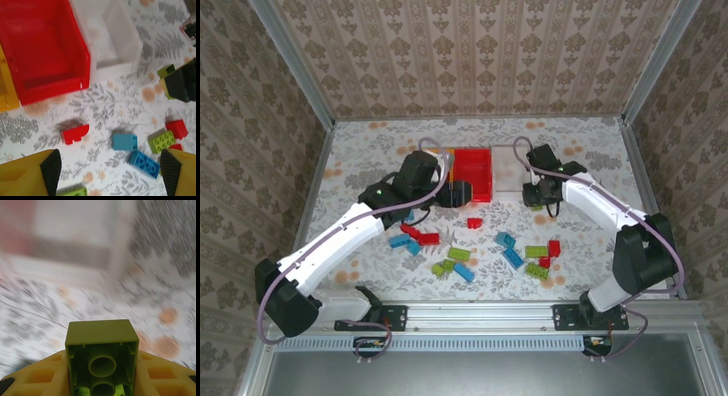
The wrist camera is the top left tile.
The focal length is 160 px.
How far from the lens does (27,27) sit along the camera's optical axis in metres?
0.318

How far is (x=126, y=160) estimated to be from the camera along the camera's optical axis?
12.95 inches

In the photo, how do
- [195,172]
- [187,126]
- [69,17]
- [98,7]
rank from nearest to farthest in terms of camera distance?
[195,172]
[69,17]
[98,7]
[187,126]

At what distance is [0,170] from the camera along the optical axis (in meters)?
0.069

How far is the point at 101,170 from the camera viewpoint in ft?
1.001

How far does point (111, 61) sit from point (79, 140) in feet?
0.657

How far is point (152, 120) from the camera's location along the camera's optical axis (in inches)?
14.99

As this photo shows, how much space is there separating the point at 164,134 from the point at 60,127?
23.4 cm

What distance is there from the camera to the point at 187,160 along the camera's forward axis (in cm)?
7.0

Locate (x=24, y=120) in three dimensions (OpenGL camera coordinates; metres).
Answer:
(-0.125, -0.039, -0.279)

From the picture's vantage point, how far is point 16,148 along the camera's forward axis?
0.264 metres

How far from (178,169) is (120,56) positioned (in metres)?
0.341

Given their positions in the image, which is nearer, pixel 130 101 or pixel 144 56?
pixel 130 101

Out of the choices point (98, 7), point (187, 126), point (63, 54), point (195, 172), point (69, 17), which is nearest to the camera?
point (195, 172)

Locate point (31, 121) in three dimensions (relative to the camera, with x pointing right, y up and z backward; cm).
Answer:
(-11.5, -4.1, -28.3)

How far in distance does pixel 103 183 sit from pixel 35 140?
14.9 centimetres

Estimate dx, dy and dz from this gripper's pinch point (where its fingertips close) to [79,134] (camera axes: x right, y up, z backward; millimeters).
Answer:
(-39, -28, -183)

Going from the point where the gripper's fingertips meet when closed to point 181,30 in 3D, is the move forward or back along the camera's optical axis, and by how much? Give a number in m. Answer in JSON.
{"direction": "forward", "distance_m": 0.130}

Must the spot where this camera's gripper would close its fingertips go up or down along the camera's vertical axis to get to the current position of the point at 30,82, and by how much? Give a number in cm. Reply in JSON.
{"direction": "up", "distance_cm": 6.1}

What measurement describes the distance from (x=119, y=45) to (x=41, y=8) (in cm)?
18.0

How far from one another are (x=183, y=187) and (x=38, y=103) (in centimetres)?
27.2

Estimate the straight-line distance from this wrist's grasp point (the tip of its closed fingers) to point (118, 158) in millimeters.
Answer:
250

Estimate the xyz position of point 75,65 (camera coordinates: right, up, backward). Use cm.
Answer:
(-4.4, 6.2, -31.0)

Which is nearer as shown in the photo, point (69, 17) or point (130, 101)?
point (69, 17)

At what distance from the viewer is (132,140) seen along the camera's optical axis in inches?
12.27

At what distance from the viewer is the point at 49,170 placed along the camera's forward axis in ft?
0.260
